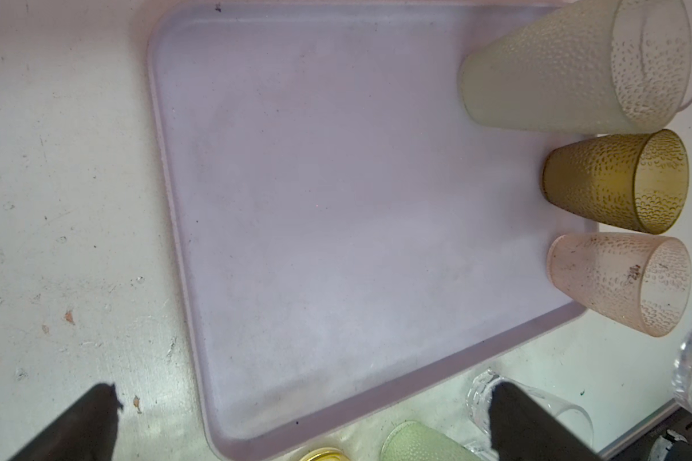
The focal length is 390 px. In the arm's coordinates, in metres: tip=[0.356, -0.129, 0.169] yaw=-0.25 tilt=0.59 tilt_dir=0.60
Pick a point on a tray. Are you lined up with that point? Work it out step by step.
Tray: at (366, 223)
Spot straight below the gripper: (200, 269)
Gap right in the picture ≈ 0.118 m
Gap up in the picture ≈ 0.021 m
Picture right, in the arm's axes = (cos(yaw), sin(yaw)) = (cos(-0.25), sin(-0.25)) = (0.969, -0.247)
Picture up, in the arm's axes = (-sin(yaw), cos(yaw)) = (0.247, 0.969)
Move = gap right × picture right + gap up × picture up = 0.118 × (0.969, -0.247) + 0.021 × (0.247, 0.969) = (0.120, -0.009) m
Goal = tip + move = (0.356, -0.129) + (0.120, -0.009) = (0.476, -0.138) m
Distance to move = √(0.120² + (-0.009)²) = 0.120 m
Lined up (within 0.02 m)? 0.120 ≥ 0.02, so no
